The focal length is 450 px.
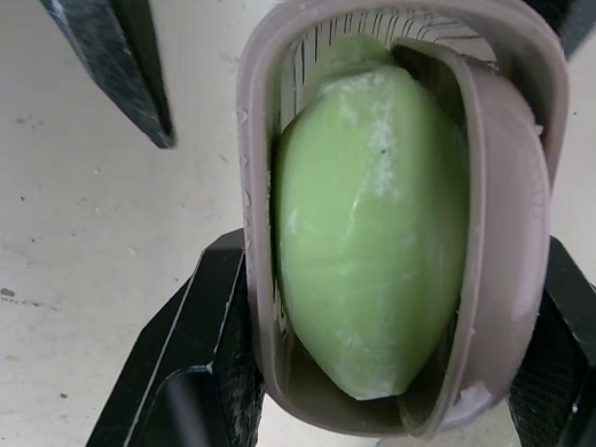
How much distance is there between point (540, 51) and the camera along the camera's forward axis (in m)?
0.059

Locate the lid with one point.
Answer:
[499, 227]

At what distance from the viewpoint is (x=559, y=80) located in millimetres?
63

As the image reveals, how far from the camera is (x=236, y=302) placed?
66 mm

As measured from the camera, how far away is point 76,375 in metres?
0.156

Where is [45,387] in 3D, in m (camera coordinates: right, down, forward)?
(-0.084, 0.055, 0.156)

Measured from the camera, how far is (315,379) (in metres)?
0.072

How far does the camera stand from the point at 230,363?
0.207 ft

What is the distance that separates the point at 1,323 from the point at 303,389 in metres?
0.123

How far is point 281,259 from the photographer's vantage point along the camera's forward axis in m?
0.061

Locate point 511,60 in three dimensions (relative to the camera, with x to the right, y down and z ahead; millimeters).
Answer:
(32, -24, 64)

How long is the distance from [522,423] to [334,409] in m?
0.029

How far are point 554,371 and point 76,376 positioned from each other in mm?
148

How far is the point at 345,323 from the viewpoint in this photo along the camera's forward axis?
2.25 inches
